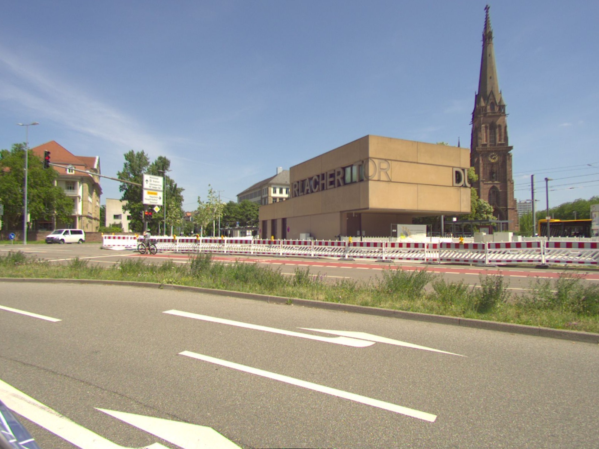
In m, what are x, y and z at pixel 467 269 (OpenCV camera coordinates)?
(6.76, 1.75, 15.18)

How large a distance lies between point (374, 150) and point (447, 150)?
6419 mm

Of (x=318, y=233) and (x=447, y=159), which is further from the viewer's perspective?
(x=318, y=233)

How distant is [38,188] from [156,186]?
55.9 m

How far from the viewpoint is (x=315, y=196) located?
101 ft

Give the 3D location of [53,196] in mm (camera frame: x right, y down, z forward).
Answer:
(-49015, -5425, 73557)

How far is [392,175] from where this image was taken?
24872 millimetres

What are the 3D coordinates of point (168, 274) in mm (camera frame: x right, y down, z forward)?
(-3555, 1326, 10075)

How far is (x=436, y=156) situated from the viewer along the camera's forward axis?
1045 inches

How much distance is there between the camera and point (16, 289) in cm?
927

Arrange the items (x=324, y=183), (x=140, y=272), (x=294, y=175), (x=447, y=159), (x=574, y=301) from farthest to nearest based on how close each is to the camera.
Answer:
(x=294, y=175) → (x=324, y=183) → (x=447, y=159) → (x=140, y=272) → (x=574, y=301)

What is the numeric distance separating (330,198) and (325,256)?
7.92 metres

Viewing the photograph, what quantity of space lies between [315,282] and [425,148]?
19.9 m

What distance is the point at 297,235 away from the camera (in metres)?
33.9

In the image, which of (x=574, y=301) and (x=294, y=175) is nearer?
(x=574, y=301)

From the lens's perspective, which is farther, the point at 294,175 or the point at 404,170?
the point at 294,175

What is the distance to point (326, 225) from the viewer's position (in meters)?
29.1

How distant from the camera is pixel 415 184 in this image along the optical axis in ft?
84.2

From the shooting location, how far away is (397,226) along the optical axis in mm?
29922

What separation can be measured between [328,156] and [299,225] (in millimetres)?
7440

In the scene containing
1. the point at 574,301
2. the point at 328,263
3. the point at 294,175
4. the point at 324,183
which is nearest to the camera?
the point at 574,301

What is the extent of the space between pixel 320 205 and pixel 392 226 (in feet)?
19.1

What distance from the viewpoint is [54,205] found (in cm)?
7440
